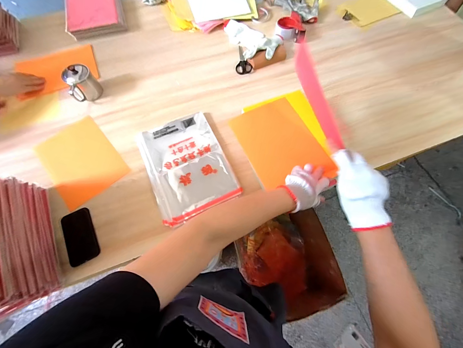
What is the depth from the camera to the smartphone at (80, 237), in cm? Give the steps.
Edges: (72, 212), (86, 262)
True span across the view: about 14.6 cm
Span in pixels = sqrt((86 - 72)^2 + (262 - 212)^2) = 52 px
Focal length: about 200 px
Distance = focal length * true span / span in pixels = 200 * 14.6 / 52 = 56.2 cm
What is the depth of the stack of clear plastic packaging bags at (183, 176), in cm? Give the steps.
Edges: (164, 124), (205, 209)
True span across the view: about 30.4 cm
Span in pixels = sqrt((205 - 164)^2 + (209 - 124)^2) = 94 px
Distance = focal length * true span / span in pixels = 200 * 30.4 / 94 = 64.7 cm
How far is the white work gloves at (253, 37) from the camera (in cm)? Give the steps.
Edges: (224, 28), (276, 48)
True span across the view: about 23.9 cm
Span in pixels = sqrt((276 - 224)^2 + (48 - 28)^2) = 56 px
Distance = focal length * true span / span in pixels = 200 * 23.9 / 56 = 85.4 cm
